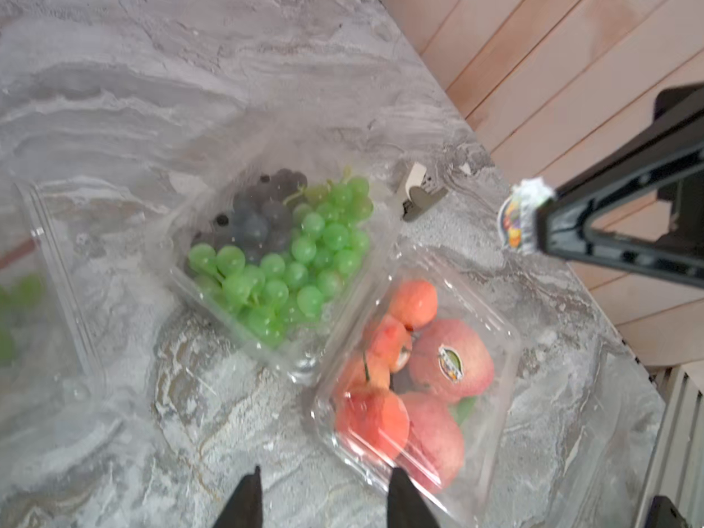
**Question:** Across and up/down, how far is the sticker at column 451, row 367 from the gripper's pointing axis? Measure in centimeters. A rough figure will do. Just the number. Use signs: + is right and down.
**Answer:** (9, 8)

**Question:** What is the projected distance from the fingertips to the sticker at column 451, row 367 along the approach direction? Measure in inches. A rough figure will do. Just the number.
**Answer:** 6

